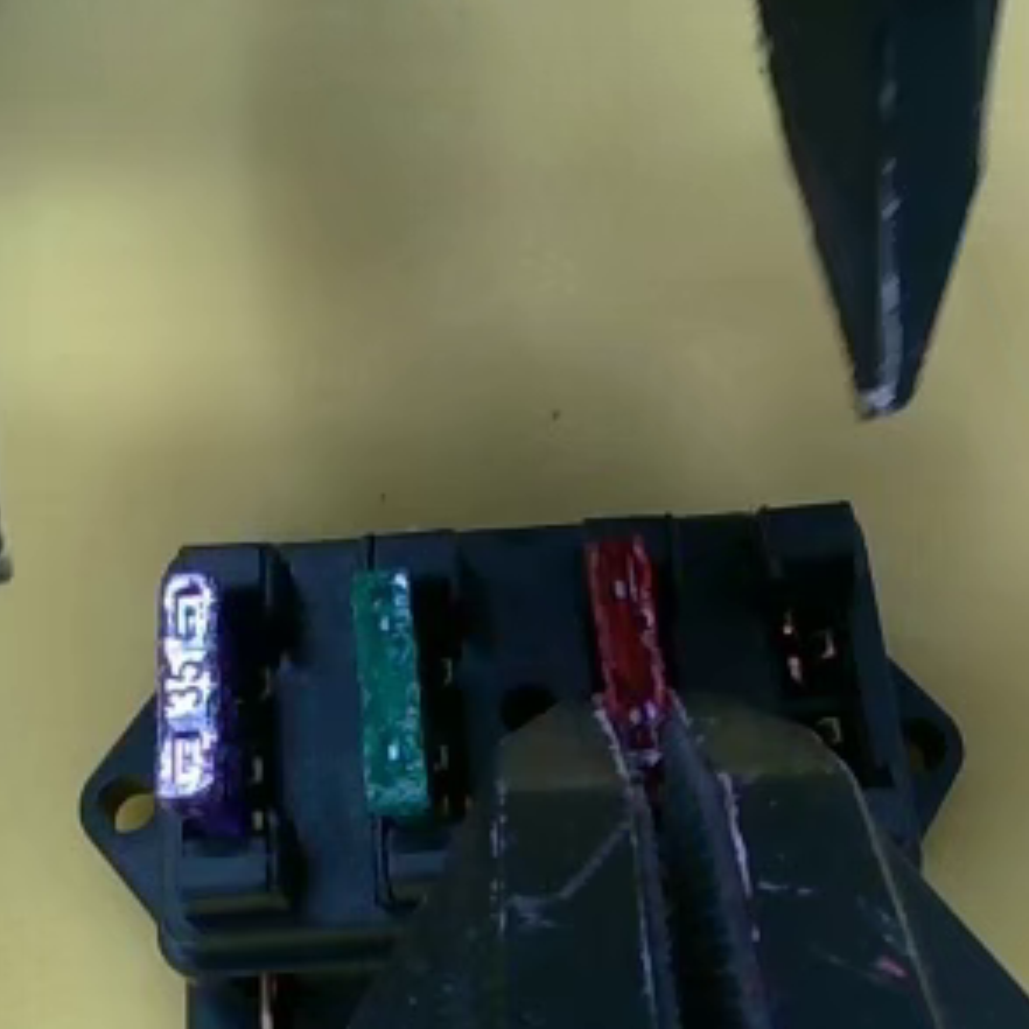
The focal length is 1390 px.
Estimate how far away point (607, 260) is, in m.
0.15
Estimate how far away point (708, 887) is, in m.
0.07
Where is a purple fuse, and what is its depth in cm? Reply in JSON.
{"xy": [194, 775], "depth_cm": 10.6}
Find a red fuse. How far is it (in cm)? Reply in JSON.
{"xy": [624, 589], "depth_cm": 11.1}
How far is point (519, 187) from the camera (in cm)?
15.6
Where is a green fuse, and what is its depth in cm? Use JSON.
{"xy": [397, 789], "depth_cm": 11.0}
